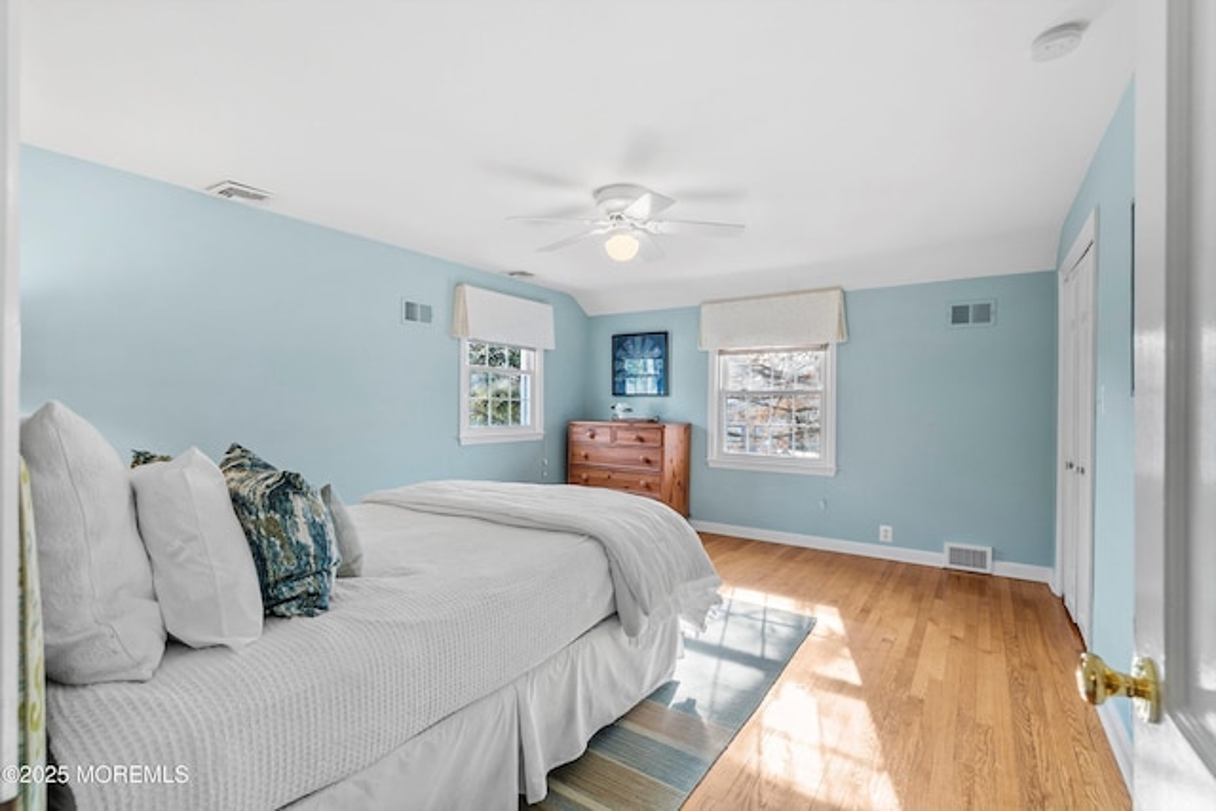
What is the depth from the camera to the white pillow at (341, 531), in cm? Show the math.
Opposite edges: (330, 483), (349, 577)
Real span across the view ≈ 29.1 cm
Span in pixels = √((349 - 330)² + (577 - 483)²) = 96 px
Focal length ≈ 560 px
Depth = focal length × real span / span in pixels = 560 × 29.1 / 96 = 169.8 cm
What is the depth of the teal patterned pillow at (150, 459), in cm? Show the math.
Opposite edges: (130, 459), (171, 459)
Real span across the view ≈ 11.7 cm
Span in pixels = 171 - 130 = 41 px
Depth = focal length × real span / span in pixels = 560 × 11.7 / 41 = 159.8 cm
